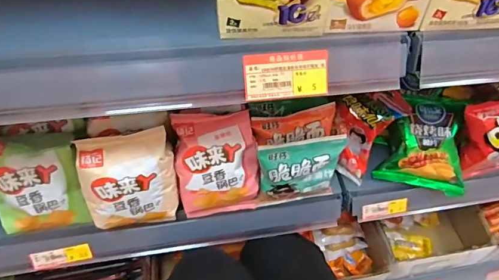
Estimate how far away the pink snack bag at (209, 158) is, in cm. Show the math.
Edge pixels: (207, 113), (207, 216)
Real span ≈ 12.5 cm
Span in pixels = 216 - 113 = 103 px
Focal length ≈ 390 px
Distance from the camera = focal length · real span / span in pixels = 390 · 12.5 / 103 = 47.3 cm
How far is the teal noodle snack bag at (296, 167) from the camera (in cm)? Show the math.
Edge pixels: (258, 159), (346, 145)
Real span ≈ 11.0 cm
Span in pixels = √((346 - 258)² + (159 - 145)²) = 89 px
Distance from the camera = focal length · real span / span in pixels = 390 · 11.0 / 89 = 48.2 cm
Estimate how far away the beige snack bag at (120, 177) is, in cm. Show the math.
Edge pixels: (80, 188), (175, 171)
Real span ≈ 10.7 cm
Span in pixels = √((175 - 80)² + (188 - 171)²) = 97 px
Distance from the camera = focal length · real span / span in pixels = 390 · 10.7 / 97 = 43.0 cm
